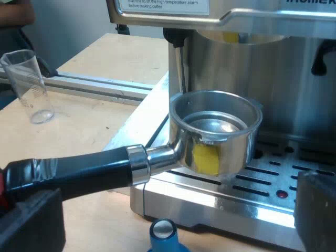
Relative to the camera, the spot at pixel (117, 56) sits at a depth of 73.3 cm.
The distance between the lens and the spot at pixel (246, 107) is 22.2 cm.
The estimated depth of the drip tray located at (273, 173) from the camera is 35.0 cm.
The espresso machine located at (294, 78) appears at a camera distance of 35.0 cm.
The camera's distance to the blue tamper located at (164, 236) comes out to 28.2 cm.
The spot at pixel (149, 135) appears at a camera distance of 42.1 cm.
